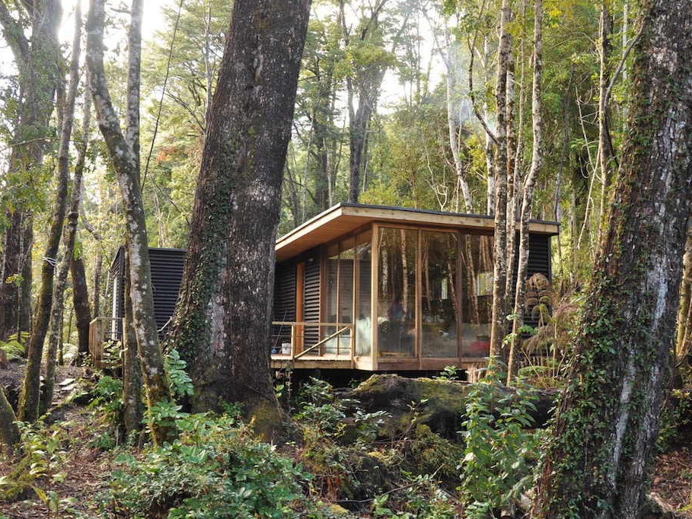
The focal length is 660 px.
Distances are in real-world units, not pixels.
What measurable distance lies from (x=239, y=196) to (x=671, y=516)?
4.76m

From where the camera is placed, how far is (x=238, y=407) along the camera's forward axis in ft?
17.6

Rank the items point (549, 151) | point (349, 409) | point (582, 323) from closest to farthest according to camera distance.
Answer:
1. point (582, 323)
2. point (349, 409)
3. point (549, 151)

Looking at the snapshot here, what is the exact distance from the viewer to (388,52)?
23.8 metres

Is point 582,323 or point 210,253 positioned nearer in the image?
point 582,323

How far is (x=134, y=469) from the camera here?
3969 millimetres

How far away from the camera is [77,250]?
37.9 ft

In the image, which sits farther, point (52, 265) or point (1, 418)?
point (52, 265)

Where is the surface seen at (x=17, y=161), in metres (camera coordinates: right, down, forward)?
(-3.65, -1.08, 7.42)

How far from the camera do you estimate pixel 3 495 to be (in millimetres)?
3935

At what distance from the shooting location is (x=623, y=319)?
384 cm

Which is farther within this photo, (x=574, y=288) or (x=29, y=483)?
(x=574, y=288)

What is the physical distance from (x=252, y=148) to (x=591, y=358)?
3425 millimetres

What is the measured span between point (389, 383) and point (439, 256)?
455cm

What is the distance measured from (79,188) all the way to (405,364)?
6.19m

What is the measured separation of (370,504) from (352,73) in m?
20.4

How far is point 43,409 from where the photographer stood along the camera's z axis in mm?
7007

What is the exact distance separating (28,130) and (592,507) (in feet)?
25.5

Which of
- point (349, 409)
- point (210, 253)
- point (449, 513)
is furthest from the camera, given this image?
point (349, 409)

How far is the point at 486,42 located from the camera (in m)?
13.7

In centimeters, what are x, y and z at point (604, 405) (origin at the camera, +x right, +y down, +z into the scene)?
(154, 87, 387)

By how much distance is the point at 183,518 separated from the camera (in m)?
3.52

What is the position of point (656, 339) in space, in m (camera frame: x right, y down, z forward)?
(1.84, 0.48, 3.84)
